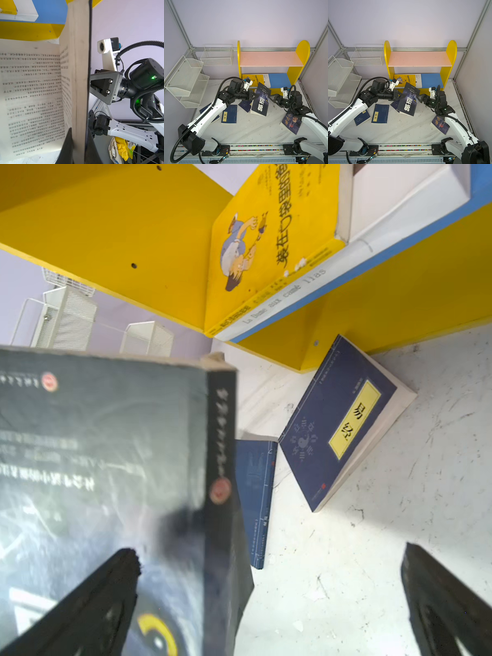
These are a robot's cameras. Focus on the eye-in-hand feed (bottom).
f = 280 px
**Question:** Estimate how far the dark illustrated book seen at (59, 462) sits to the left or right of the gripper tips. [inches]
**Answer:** Left by 3.0 in.

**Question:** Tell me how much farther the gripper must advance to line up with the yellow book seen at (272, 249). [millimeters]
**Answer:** ~208 mm.

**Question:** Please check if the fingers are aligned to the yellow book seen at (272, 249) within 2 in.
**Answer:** Nope.

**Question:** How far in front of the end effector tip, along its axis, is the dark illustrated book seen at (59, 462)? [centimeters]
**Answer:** ~2.2 cm.

